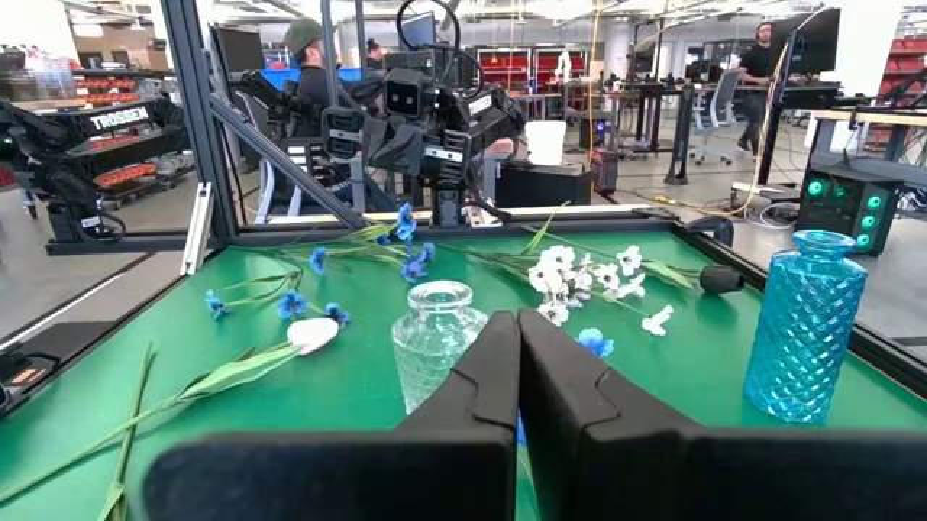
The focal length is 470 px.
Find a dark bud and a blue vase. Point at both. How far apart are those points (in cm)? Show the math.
Dark bud: at (719, 280), depth: about 52.1 cm
Blue vase: at (816, 282), depth: about 30.1 cm
Difference across the image: about 6.0 cm
Depth difference = 52.1 - 30.1 = 22.0 cm
Total distance = sqrt(difference across the image^2 + depth difference^2) = sqrt(6.0^2 + 22.0^2) = 22.8 cm
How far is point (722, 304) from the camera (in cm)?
50.9
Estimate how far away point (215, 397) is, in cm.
38.3
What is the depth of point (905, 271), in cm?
280.8
